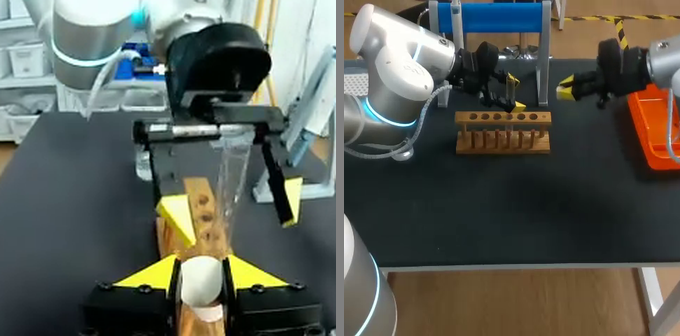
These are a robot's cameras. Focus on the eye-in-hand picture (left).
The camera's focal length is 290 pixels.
Q: How much distance separates the camera from the spot at (2, 176)? I need it in metres.
A: Approx. 0.50 metres.
Q: What's the depth to the spot at (54, 190)? I need it in metres.
A: Approx. 0.49 metres.
Q: Please report the distance between the lens and the spot at (328, 36). I need it in metres.
A: Approx. 2.27 metres.
